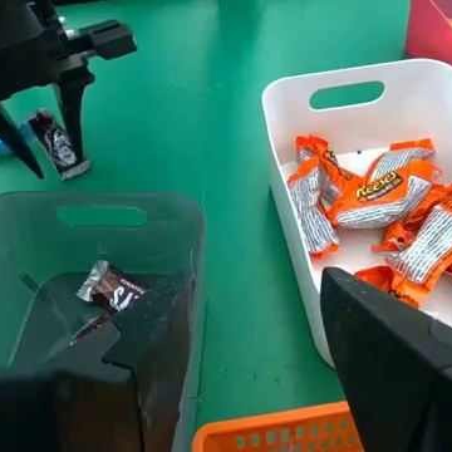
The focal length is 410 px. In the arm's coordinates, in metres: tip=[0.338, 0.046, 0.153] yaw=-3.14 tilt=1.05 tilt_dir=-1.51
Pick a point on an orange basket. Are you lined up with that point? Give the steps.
Orange basket: pixel (310, 428)
Going straight down, the gripper lands at: (260, 432)
Gap right in the picture ~ 0.023 m
Gap up in the picture ~ -0.009 m
Picture right, in the arm's axes = (cos(yaw), sin(yaw)) = (cos(-3.14), sin(-3.14)) = (-1.000, -0.002)
Picture up, in the arm's axes = (-sin(yaw), cos(yaw)) = (0.002, -1.000)
Move = gap right * picture right + gap up * picture up = 0.023 * (-1.000, -0.002) + (-0.009) * (0.002, -1.000) = (-0.023, 0.009) m
Target = tip + move = (0.338, 0.046) + (-0.023, 0.009) = (0.315, 0.055) m
Distance to move = sqrt((-0.023)**2 + 0.009**2) = 0.025 m
Lined up (within 0.02 m)? 0.025 >= 0.02, so no
